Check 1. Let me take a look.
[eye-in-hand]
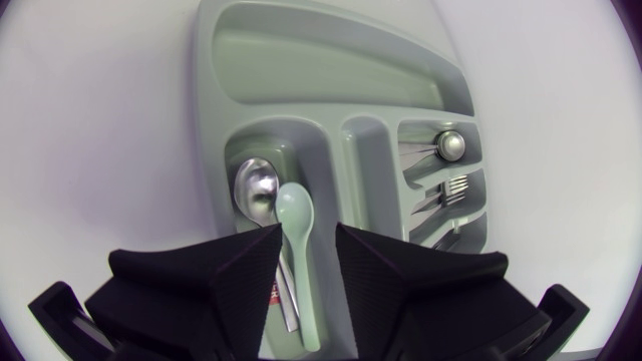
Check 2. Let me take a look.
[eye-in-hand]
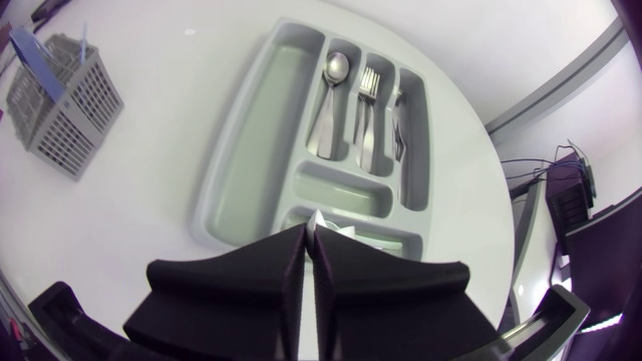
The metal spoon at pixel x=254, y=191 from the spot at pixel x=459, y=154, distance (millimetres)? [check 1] 294
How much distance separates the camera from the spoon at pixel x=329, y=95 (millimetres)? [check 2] 345
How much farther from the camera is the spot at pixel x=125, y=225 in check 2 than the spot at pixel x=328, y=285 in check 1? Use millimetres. 68
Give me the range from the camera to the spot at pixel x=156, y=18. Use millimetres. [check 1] 105
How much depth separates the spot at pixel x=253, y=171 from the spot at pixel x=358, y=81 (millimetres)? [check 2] 54
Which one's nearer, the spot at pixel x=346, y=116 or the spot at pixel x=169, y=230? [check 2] spot at pixel x=169, y=230
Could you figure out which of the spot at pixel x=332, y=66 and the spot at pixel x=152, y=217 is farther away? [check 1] spot at pixel x=332, y=66
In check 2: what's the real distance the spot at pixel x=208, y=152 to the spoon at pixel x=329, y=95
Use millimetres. 201
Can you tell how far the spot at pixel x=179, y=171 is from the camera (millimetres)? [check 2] 250
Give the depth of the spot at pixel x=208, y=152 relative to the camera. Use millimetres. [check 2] 269
